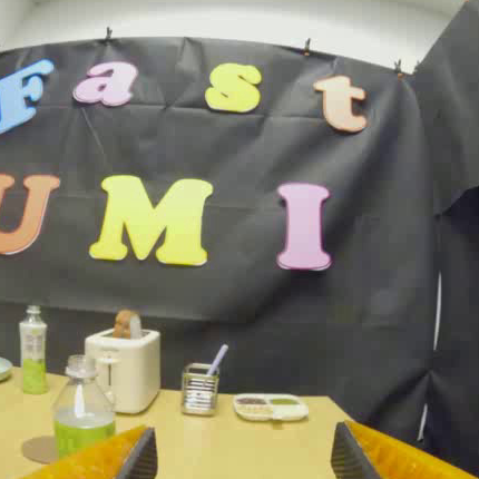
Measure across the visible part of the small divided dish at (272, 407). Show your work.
Real size ~ 15.8 cm
Edge pixels: (233, 407), (308, 407)
Size in pixels = 308 - 233 = 75 px
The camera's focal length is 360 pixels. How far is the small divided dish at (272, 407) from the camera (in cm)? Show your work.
Distance from the camera = focal length * real size / size in pixels = 360 * 15.8 / 75 = 75.8 cm
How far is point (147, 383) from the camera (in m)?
0.723
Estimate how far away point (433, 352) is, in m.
0.954
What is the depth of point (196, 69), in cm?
104.4
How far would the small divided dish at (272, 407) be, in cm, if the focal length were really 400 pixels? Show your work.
Distance from the camera = focal length * real size / size in pixels = 400 * 15.8 / 75 = 84.3 cm
